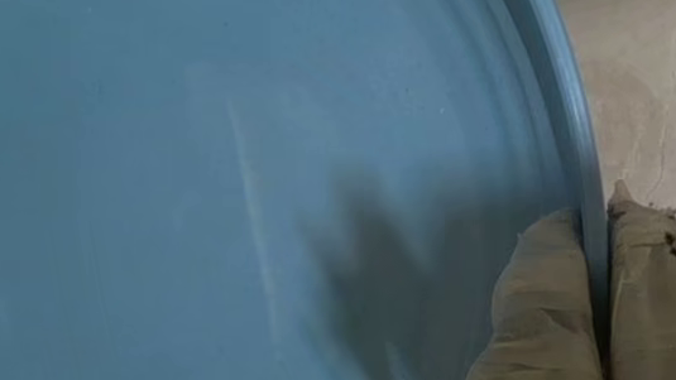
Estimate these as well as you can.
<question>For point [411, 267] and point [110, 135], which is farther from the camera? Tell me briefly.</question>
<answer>Point [110, 135] is deeper.</answer>
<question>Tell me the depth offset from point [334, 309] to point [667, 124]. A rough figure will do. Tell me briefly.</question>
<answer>That's about 18 inches.</answer>
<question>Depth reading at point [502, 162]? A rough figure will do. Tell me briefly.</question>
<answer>It's about 6 inches away.</answer>
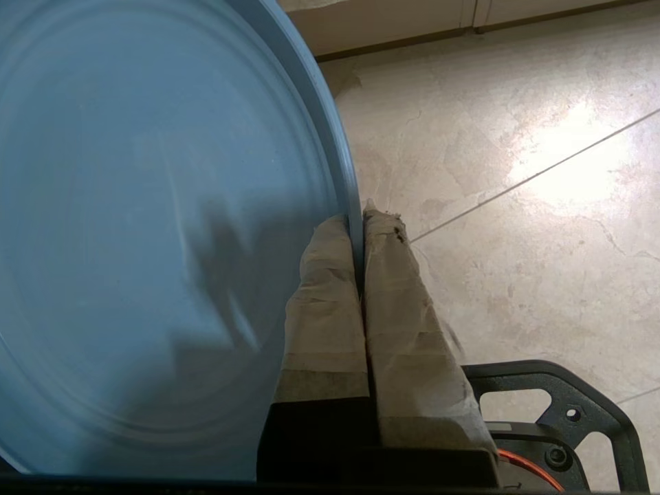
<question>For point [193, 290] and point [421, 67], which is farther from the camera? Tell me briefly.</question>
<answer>Point [421, 67] is deeper.</answer>
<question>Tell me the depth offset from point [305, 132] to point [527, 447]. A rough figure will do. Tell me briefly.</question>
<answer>That's about 2 inches.</answer>
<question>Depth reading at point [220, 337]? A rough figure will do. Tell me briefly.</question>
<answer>It's about 7 inches away.</answer>
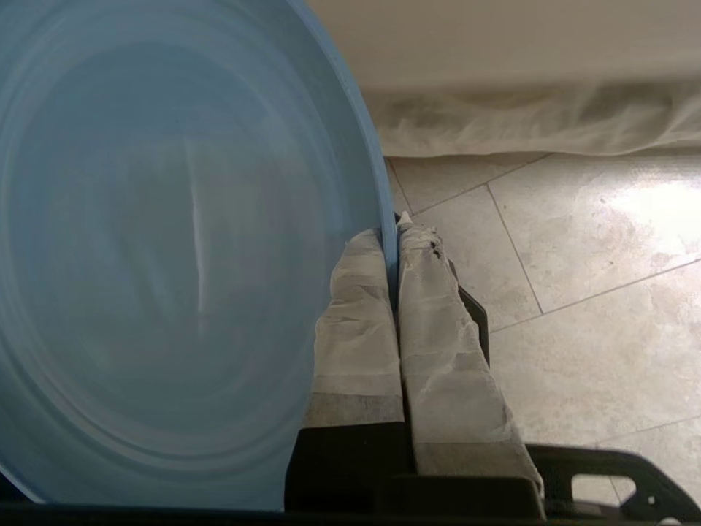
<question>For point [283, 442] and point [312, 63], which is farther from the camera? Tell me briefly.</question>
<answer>Point [283, 442] is deeper.</answer>
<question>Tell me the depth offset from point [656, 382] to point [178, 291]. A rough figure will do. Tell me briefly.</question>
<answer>That's about -33 inches.</answer>
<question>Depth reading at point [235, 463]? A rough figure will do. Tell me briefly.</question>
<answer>It's about 7 inches away.</answer>
